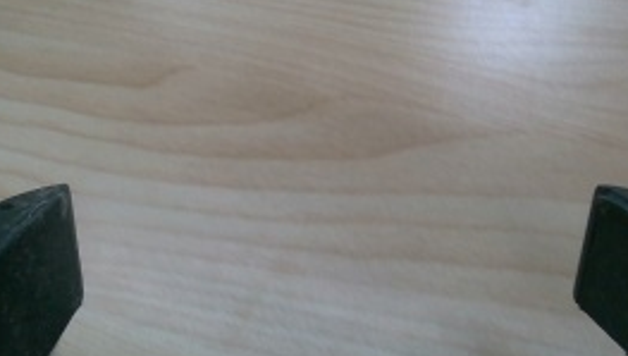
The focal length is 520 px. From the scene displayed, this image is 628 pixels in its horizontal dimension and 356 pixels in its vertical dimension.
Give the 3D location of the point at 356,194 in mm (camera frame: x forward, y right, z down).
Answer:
(145, 12, 5)

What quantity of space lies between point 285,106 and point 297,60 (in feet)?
0.068

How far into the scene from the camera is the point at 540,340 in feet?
0.399

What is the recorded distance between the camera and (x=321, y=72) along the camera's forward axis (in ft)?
0.567

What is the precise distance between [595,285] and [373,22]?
12.3cm

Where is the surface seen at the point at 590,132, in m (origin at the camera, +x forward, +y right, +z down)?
(0.154, 0.080, -0.013)

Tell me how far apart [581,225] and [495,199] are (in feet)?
0.071

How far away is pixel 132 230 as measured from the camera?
0.142 m

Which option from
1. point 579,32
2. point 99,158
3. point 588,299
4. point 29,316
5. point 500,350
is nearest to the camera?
point 29,316

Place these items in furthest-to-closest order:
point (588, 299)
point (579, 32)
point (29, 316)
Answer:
point (579, 32)
point (588, 299)
point (29, 316)

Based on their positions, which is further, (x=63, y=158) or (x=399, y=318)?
(x=63, y=158)

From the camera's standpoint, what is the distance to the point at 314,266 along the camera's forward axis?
0.440ft

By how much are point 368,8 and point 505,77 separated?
55mm

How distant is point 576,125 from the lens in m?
0.156

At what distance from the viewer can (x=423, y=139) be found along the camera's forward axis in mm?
155

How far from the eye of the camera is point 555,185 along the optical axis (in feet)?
0.475

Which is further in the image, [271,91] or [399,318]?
[271,91]

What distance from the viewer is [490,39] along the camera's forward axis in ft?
0.584

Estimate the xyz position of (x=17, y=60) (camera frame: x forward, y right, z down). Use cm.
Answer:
(18.4, -10.9, -4.3)

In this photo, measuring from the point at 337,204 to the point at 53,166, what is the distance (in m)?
0.089

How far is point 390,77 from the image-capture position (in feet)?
0.559

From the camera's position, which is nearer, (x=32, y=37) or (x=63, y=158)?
(x=63, y=158)

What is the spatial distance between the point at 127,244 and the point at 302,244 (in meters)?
0.048
